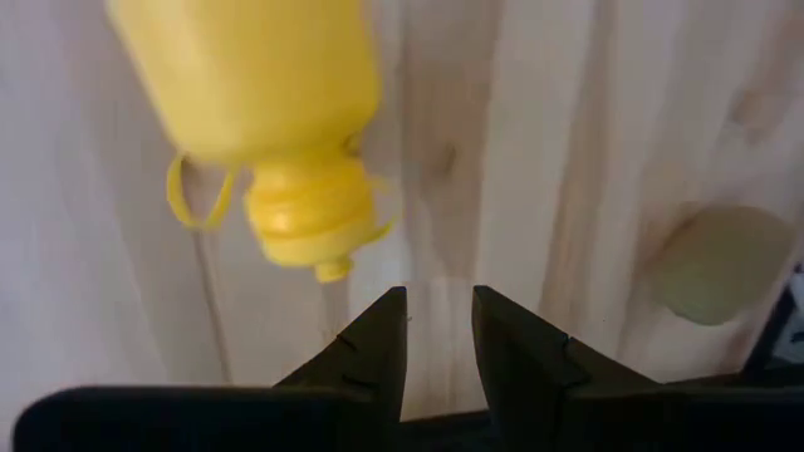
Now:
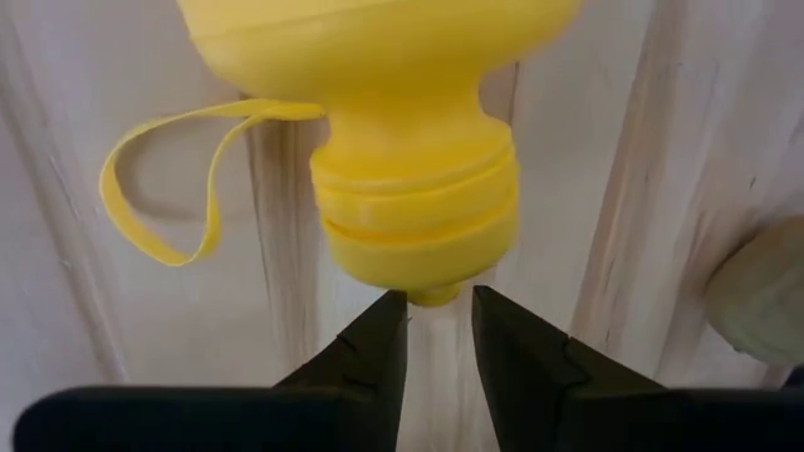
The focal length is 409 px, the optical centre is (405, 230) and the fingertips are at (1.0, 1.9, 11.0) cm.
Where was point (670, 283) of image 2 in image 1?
[623, 261]
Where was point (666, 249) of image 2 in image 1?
[617, 233]
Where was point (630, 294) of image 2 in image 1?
[588, 271]
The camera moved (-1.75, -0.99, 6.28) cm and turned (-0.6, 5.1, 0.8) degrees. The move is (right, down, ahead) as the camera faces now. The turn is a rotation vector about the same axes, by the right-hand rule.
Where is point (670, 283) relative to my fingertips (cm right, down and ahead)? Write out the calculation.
In image 1: (623, 261)
Lens distortion: small
Without the rotation = (623, 261) rotated by (0.6, -5.1, -0.8) degrees = (578, 253)
Disparity in x = 578 - 670 = -92 px
Pixels from centre = 578 - 405 = 173 px
Depth = (focal length * move right - pixels from centre * move ahead) / disparity = (409 * (-1.75) - 173 * 6.28) / (-92) = (-715.75 - 1086.44) / (-92) = -1802.19 / (-92) = 19.6 cm
Right of the camera = (x - centre x) * depth / focal length = (670 - 405) * 19.6 / 409 = 12.7 cm
Down from the camera = (y - centre y) * depth / focal length = (283 - 230) * 19.6 / 409 = 2.5 cm
Offset = (right, down, depth) - fingertips = (12.7, 2.5, 19.6) - (1.0, 1.9, 11.0) = (11.7, 0.6, 8.6) cm
Between the fingers? no
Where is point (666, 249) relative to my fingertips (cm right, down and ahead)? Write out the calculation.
In image 1: (617, 233)
Lens distortion: small
Without the rotation = (617, 233) rotated by (0.6, -5.1, -0.8) degrees = (573, 226)
Disparity in x = 573 - 666 = -93 px
Pixels from centre = 573 - 405 = 168 px
Depth = (focal length * move right - pixels from centre * move ahead) / disparity = (409 * (-1.75) - 168 * 6.28) / (-93) = (-715.75 - 1055.04) / (-93) = -1770.79 / (-93) = 19.0 cm
Right of the camera = (x - centre x) * depth / focal length = (666 - 405) * 19.0 / 409 = 12.1 cm
Down from the camera = (y - centre y) * depth / focal length = (249 - 230) * 19.0 / 409 = 0.9 cm
Offset = (right, down, depth) - fingertips = (12.1, 0.9, 19.0) - (1.0, 1.9, 11.0) = (11.1, -1.0, 8.0) cm
Between the fingers? no
